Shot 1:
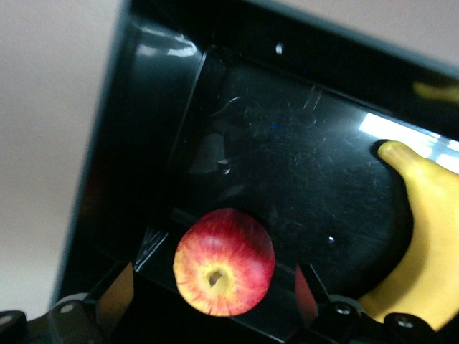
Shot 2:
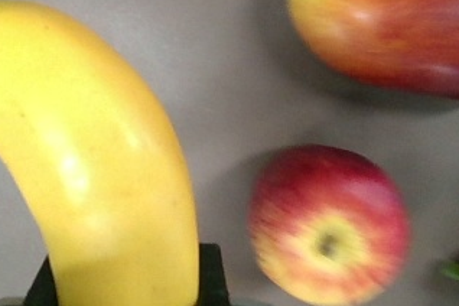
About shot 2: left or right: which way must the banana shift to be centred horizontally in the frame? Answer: right
